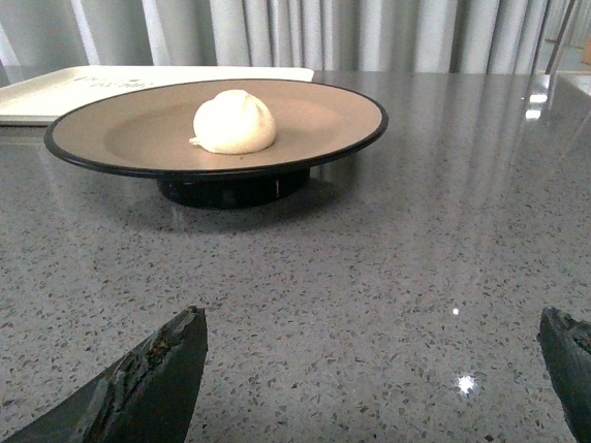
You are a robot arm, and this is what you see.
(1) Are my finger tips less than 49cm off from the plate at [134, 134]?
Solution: yes
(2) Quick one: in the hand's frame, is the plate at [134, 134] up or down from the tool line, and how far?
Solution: down 2.0cm
